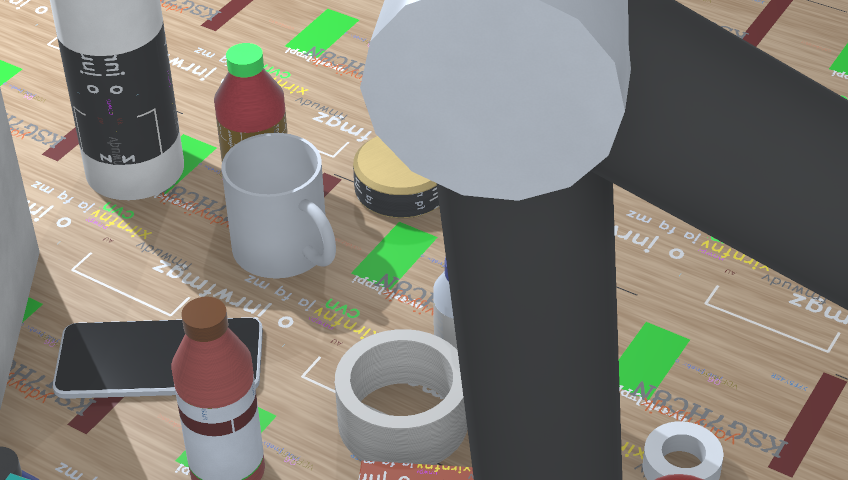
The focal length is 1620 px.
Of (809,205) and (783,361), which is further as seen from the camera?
(783,361)

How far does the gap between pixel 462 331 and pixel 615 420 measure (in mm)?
108

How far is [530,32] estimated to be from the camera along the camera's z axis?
63.3 cm

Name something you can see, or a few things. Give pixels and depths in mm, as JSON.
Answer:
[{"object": "phone", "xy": [132, 357], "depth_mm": 1265}, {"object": "mug", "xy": [280, 219], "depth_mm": 1297}]

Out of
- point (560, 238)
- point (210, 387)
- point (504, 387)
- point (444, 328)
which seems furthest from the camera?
point (444, 328)

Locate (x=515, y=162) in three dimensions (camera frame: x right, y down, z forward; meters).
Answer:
(0.038, -0.032, 0.678)

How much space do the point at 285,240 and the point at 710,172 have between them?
2.192 feet

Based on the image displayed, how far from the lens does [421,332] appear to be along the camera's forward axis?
122.5 centimetres

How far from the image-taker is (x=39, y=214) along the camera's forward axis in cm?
140.4

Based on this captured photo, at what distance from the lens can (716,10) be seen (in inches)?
63.64

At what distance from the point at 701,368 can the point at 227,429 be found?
0.38m

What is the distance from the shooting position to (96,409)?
4.057 feet

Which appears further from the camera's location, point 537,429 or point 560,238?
point 537,429

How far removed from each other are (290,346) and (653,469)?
0.31m

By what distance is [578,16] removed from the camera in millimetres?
626

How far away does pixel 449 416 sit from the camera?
1.17 meters

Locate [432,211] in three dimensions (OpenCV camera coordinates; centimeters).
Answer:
(0.7, -2.5, 139.9)

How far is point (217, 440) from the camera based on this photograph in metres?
1.13
